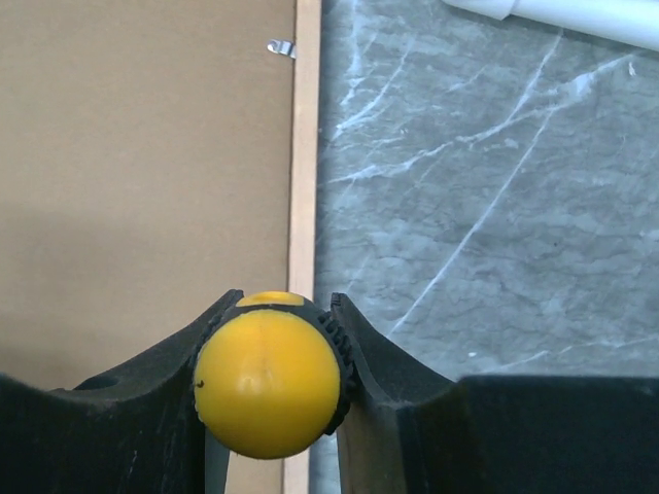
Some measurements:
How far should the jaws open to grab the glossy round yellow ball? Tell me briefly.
Something like 1.1 inches.
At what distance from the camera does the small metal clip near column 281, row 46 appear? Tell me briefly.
Roughly 11.3 inches from the viewpoint.
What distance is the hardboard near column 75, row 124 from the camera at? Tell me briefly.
11.7 inches or so.
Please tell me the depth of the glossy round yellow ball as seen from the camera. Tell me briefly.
About 3.2 inches from the camera.
